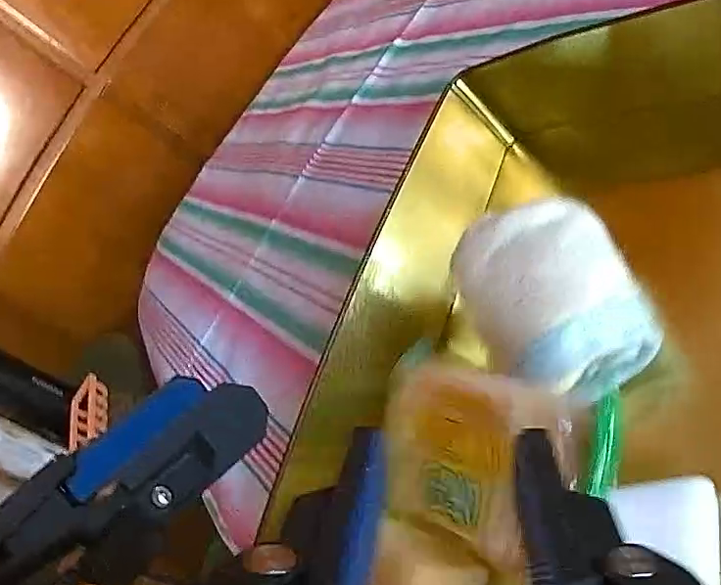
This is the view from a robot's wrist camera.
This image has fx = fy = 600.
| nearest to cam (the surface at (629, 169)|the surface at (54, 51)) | The surface at (629, 169) |
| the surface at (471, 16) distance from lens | 40.3 centimetres |
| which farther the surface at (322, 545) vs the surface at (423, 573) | The surface at (423, 573) |
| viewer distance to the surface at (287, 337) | 36.2 centimetres |
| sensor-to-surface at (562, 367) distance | 17.1 centimetres |
